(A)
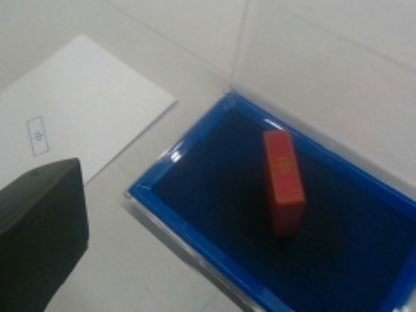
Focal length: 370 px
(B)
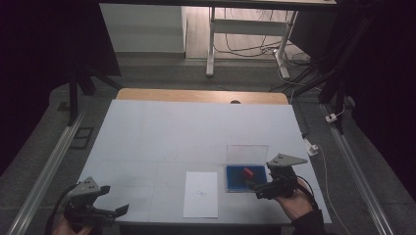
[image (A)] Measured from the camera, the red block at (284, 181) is 14 cm away.
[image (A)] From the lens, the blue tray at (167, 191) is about 18 cm away.
